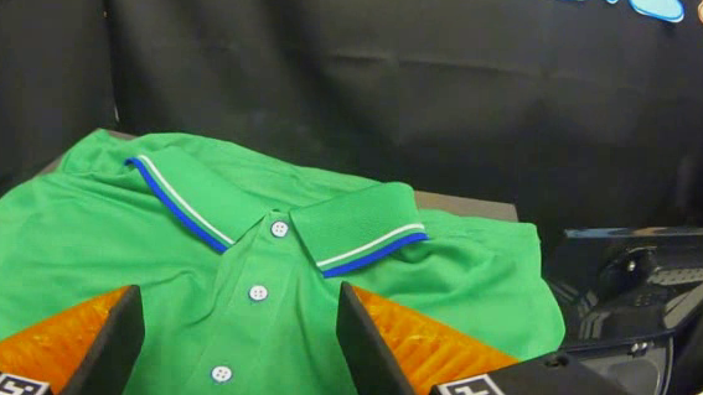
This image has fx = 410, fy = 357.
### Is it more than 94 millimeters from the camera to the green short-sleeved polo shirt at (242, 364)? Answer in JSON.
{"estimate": true}

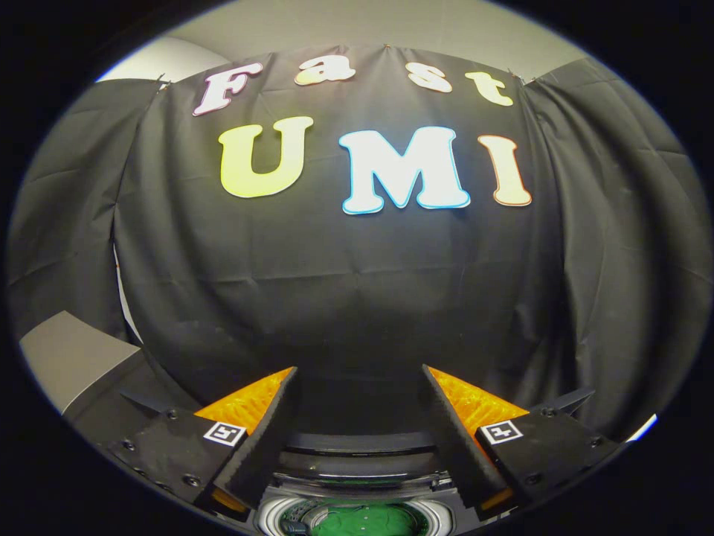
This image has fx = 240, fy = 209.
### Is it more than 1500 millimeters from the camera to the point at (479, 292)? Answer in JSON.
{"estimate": false}

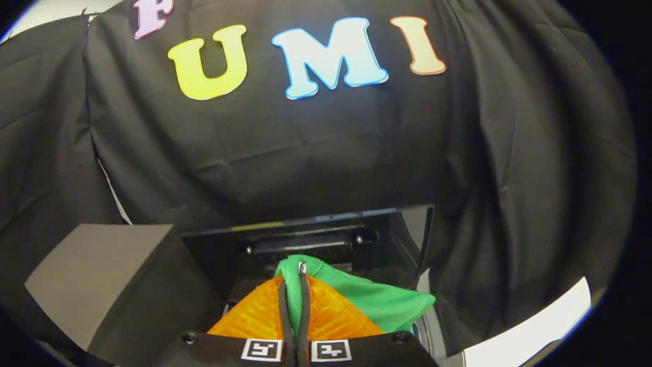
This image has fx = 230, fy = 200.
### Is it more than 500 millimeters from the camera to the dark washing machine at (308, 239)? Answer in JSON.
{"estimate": false}

